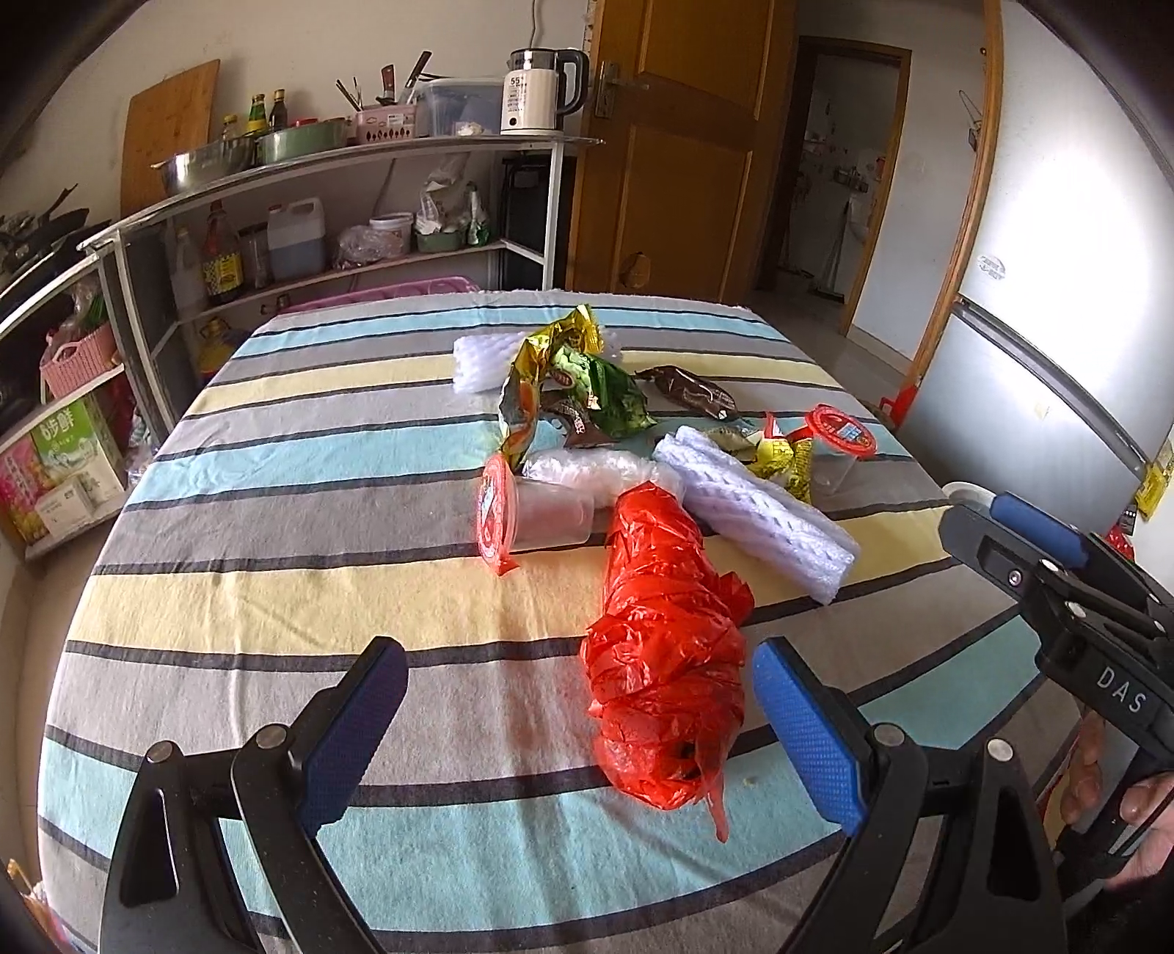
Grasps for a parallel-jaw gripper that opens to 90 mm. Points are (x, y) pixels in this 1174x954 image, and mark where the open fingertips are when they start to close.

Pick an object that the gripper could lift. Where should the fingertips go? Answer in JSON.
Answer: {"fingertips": [[453, 541], [539, 522]]}

